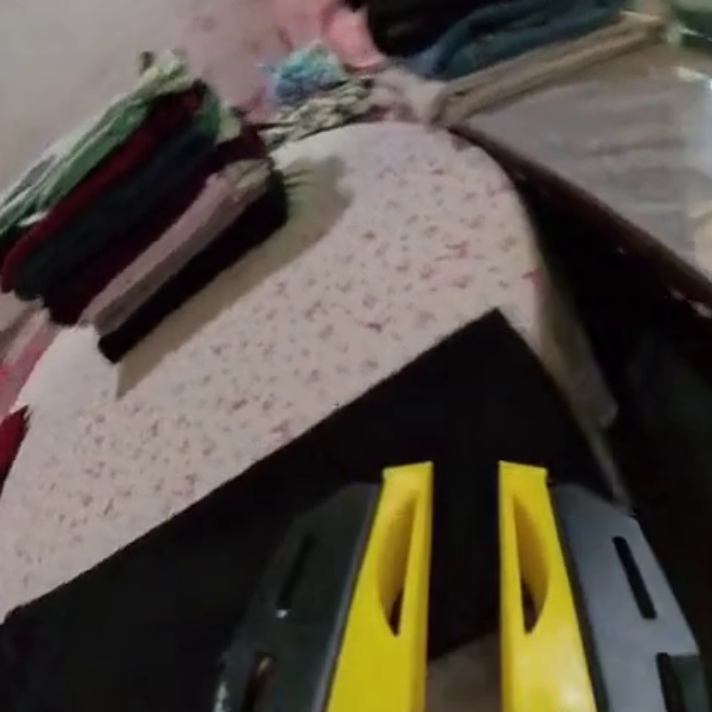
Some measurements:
> For the log: distance between the surface at column 168, row 605 and the surface at column 96, row 396? Use meters.
0.521
> How far are the surface at column 550, row 259 and the surface at column 466, row 279 from each other? Use meters.
0.077
> Is the surface at column 466, row 279 nearer the camera than the surface at column 100, row 510, or is it the reverse?
surface at column 466, row 279
> What's the z-distance of the surface at column 96, row 396 from the camera? Use meters.
0.766
